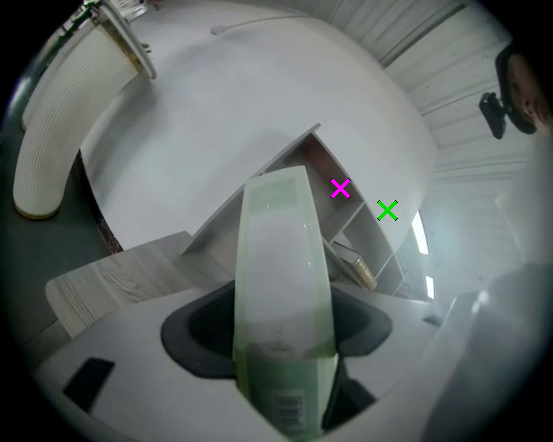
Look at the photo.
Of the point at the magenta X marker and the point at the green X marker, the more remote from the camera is the point at the green X marker.
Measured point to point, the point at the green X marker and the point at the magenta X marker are 0.414 m apart.
